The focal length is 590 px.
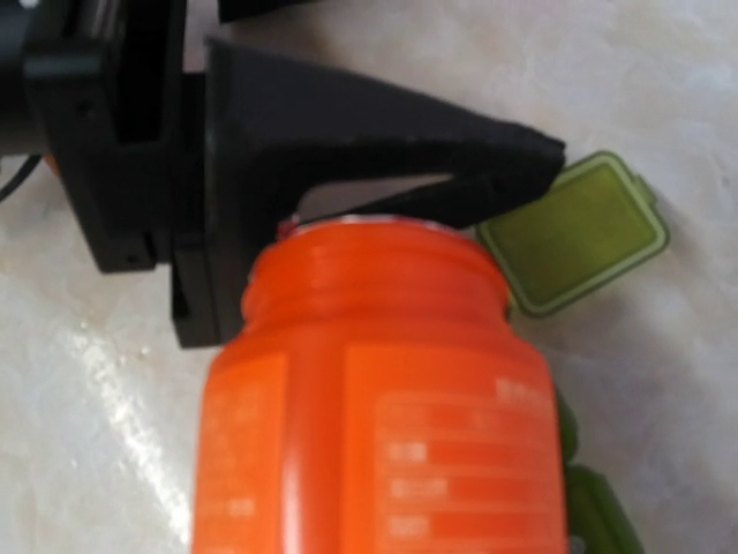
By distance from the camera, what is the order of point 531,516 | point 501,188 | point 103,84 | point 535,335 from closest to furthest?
point 531,516 < point 103,84 < point 501,188 < point 535,335

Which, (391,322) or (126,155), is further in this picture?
(126,155)

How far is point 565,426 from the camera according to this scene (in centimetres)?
11.4

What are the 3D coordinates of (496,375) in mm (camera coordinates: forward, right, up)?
(65, 15, -11)

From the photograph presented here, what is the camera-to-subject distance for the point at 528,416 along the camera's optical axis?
6.7 cm

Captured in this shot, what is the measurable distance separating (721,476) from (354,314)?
0.115 meters

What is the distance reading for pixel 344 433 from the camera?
2.30 inches

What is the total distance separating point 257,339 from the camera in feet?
0.226

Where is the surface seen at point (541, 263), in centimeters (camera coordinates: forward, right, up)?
(13.0, 4.0, 0.3)

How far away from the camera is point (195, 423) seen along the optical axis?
152 millimetres

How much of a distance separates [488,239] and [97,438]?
0.119 m

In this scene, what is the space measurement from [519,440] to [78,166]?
83mm

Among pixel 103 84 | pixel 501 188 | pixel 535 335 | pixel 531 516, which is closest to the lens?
pixel 531 516

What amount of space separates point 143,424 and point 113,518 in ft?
0.090

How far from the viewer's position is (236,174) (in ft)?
0.251

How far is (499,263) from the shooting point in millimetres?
131

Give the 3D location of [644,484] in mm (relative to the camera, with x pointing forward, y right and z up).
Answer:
(129, 68, -50)

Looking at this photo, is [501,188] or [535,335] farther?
[535,335]

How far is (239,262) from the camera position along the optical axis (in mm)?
95

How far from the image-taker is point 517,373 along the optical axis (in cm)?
6.8

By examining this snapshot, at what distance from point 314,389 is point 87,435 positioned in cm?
12.4

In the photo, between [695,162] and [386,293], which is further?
[695,162]

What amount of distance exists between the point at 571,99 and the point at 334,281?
0.404ft
